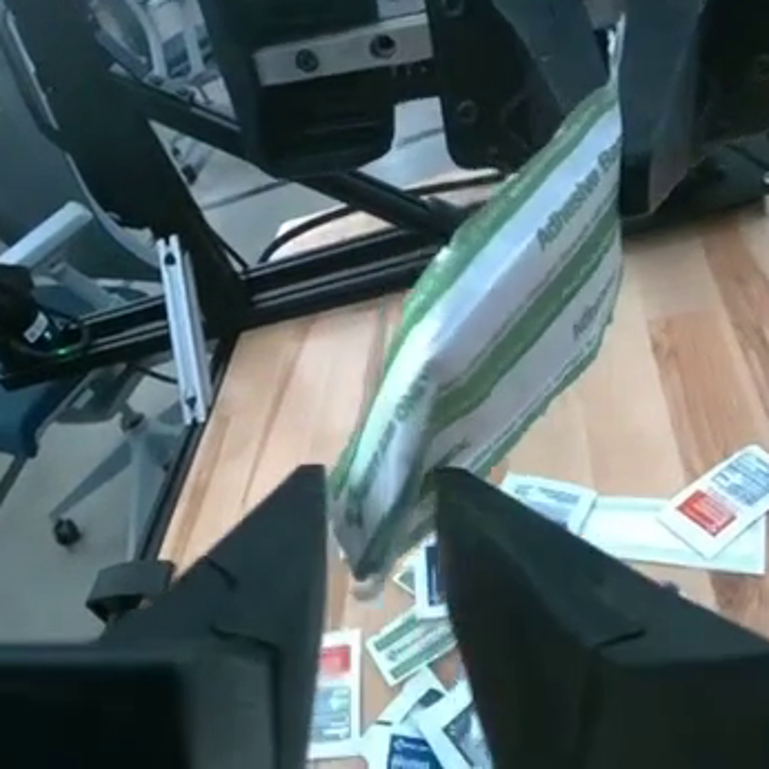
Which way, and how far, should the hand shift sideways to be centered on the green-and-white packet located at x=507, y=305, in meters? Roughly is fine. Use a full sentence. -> To line the gripper up with the green-and-white packet located at x=507, y=305, it needs to move 0.02 meters to the right.
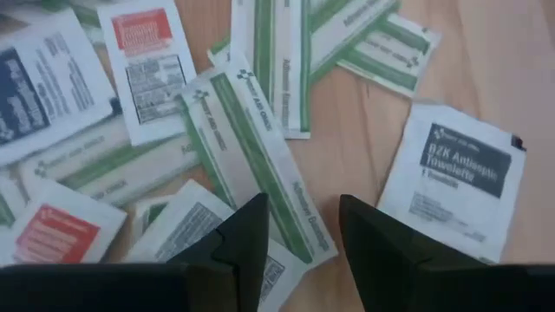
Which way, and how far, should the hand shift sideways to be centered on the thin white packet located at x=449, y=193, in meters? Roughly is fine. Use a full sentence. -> To line the gripper up with the thin white packet located at x=449, y=193, it needs to move 0.06 meters to the right.
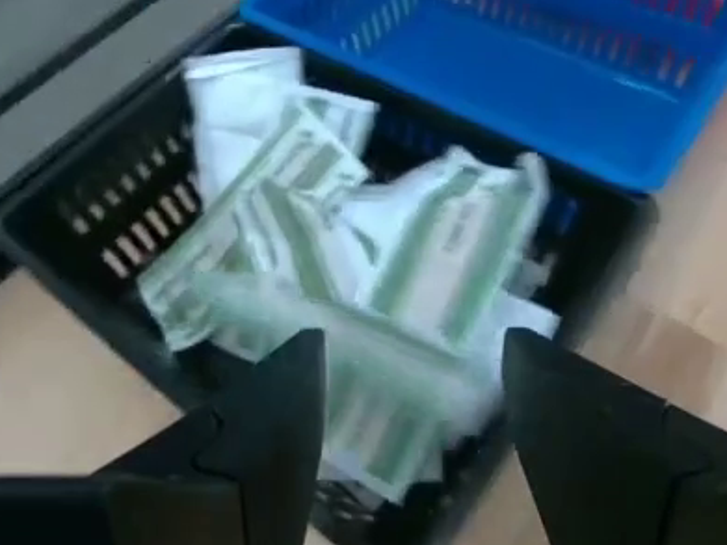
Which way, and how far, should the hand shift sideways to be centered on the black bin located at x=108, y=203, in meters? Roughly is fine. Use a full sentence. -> To line the gripper up with the black bin located at x=108, y=203, it needs to move 0.09 meters to the left.
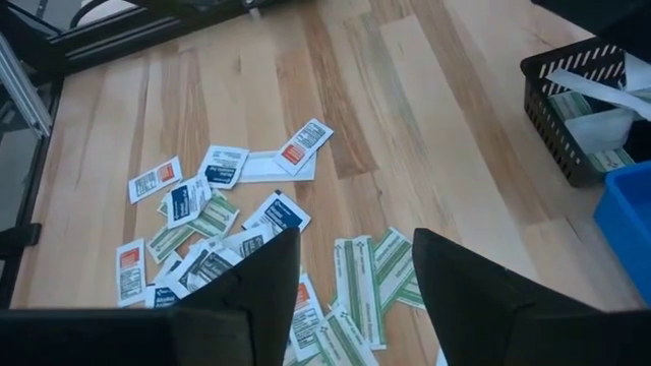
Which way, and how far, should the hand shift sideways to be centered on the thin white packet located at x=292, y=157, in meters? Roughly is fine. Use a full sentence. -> To line the gripper up with the thin white packet located at x=292, y=157, it needs to move 0.05 meters to the left.
